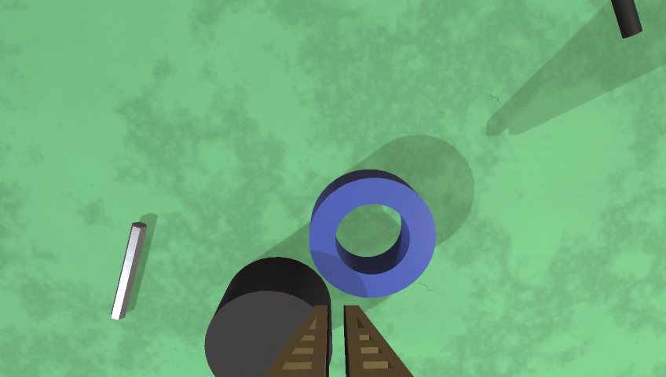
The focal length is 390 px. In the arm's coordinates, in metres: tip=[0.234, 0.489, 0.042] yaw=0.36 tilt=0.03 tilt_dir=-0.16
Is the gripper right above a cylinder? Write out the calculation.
Cylinder: pixel (261, 316)
Where the gripper would land: (333, 256)
Gap right in the image ≈ -0.030 m
Gap up in the image ≈ -0.019 m
Image right, in the arm's axes = (cos(yaw), sin(yaw)) = (cos(0.36), sin(0.36)) = (0.936, 0.352)
Image up, in the arm's axes = (-sin(yaw), cos(yaw)) = (-0.352, 0.936)
Move = gap right · image right + gap up · image up = -0.030 · (0.936, 0.352) + (-0.019) · (-0.352, 0.936) = (-0.021, -0.028) m
Target = tip + move = (0.234, 0.489) + (-0.021, -0.028) = (0.213, 0.461) m
Distance to move = √((-0.021)² + (-0.028)²) = 0.035 m
Lined up (within 0.02 m)? 0.035 ≥ 0.02, so no
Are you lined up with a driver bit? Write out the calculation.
Driver bit: pixel (128, 270)
Where the gripper would land: (333, 256)
Gap right in the image ≈ -0.095 m
Gap up in the image ≈ -0.010 m
Image right, in the arm's axes = (cos(yaw), sin(yaw)) = (cos(0.36), sin(0.36)) = (0.936, 0.352)
Image up, in the arm's axes = (-sin(yaw), cos(yaw)) = (-0.352, 0.936)
Move = gap right · image right + gap up · image up = -0.095 · (0.936, 0.352) + (-0.010) · (-0.352, 0.936) = (-0.085, -0.043) m
Target = tip + move = (0.234, 0.489) + (-0.085, -0.043) = (0.149, 0.446) m
Distance to move = √((-0.085)² + (-0.043)²) = 0.095 m
Lined up (within 0.02 m)? 0.095 ≥ 0.02, so no
